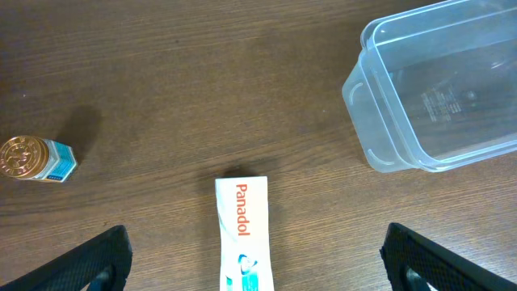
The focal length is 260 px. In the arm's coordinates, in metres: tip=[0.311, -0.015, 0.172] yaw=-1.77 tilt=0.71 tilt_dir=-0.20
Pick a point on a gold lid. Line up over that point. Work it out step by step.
Gold lid: pixel (24, 152)
Spot straight below the gripper: (258, 224)
Gap right in the picture ~ -0.209 m
Gap up in the picture ~ 0.061 m
Picture right, in the arm's axes = (cos(yaw), sin(yaw)) = (cos(-1.77), sin(-1.77)) = (-0.198, -0.980)
Picture up, in the arm's axes = (-sin(yaw), cos(yaw)) = (0.980, -0.198)
Move = gap right * picture right + gap up * picture up = -0.209 * (-0.198, -0.980) + 0.061 * (0.980, -0.198) = (0.101, 0.193) m
Target = tip + move = (0.311, -0.015) + (0.101, 0.193) = (0.412, 0.178) m
Length of the move = sqrt(0.101**2 + 0.193**2) = 0.218 m
Lined up already (within 0.02 m)? 0.218 >= 0.02, so no
